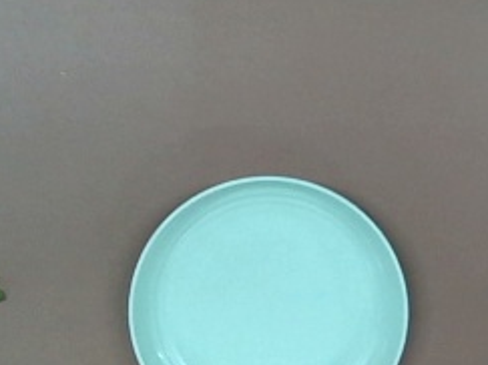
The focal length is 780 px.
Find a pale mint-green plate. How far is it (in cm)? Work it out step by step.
Position in the image: (268, 299)
Opposite edges: (129, 311), (406, 311)
Span in pixels = 406 − 129 = 277 px
True span ≈ 19.7 cm
Depth = focal length × true span ÷ span in pixels = 780 × 19.7 ÷ 277 = 55.5 cm
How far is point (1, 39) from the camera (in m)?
0.547
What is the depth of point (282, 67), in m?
0.552
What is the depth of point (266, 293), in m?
0.570
